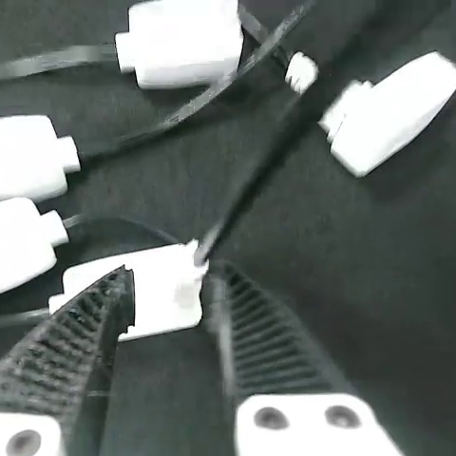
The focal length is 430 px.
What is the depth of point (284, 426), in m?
0.077
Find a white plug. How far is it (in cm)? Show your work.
Location: (180, 43)
Endpoints: (116, 44), (242, 44)
Span in pixels = 242 - 116 = 126 px
Actual span ~ 5.6 cm
Depth = focal length * actual span / span in pixels = 430 * 5.6 / 126 = 19.1 cm
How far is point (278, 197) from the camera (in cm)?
18.5
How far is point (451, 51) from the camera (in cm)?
21.2
